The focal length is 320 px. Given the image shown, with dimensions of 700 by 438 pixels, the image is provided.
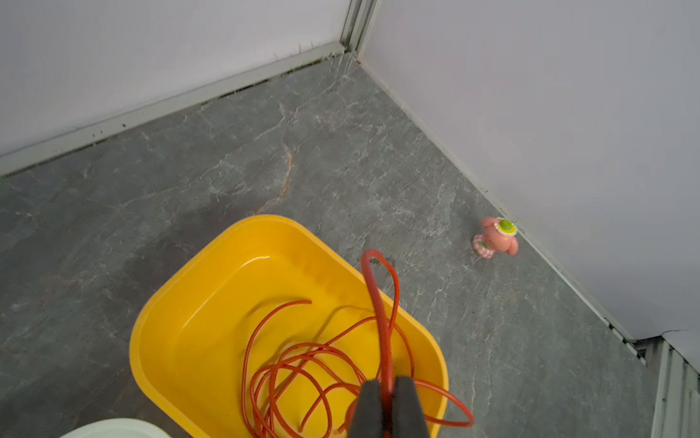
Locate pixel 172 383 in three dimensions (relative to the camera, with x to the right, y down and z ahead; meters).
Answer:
(-0.140, 0.123, 0.276)

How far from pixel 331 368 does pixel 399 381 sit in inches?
10.21

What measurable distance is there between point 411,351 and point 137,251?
283mm

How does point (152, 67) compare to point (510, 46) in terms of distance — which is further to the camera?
point (510, 46)

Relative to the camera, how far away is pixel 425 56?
528mm

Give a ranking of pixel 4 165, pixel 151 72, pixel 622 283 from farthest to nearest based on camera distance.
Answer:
pixel 622 283 > pixel 151 72 > pixel 4 165

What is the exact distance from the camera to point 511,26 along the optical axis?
422mm

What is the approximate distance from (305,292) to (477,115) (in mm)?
382

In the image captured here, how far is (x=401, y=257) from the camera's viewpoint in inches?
16.27

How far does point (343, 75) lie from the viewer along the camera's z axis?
535 millimetres

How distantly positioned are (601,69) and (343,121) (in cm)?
34.6

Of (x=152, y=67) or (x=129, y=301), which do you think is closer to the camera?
(x=129, y=301)

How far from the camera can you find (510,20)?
42.0 centimetres

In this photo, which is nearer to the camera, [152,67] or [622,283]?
[152,67]

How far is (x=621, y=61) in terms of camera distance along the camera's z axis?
0.359 m

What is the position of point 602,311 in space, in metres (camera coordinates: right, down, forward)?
(0.448, 0.152, 0.530)

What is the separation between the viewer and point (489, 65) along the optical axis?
46.6 cm

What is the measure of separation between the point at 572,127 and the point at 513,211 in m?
0.167

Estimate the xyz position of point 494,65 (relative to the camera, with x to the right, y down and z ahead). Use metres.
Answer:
(0.217, -0.213, 0.461)

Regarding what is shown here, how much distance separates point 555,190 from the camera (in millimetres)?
486

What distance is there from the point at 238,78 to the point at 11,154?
0.811 feet

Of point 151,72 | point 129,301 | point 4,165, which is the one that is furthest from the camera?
point 151,72

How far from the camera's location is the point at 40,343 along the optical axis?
283 millimetres
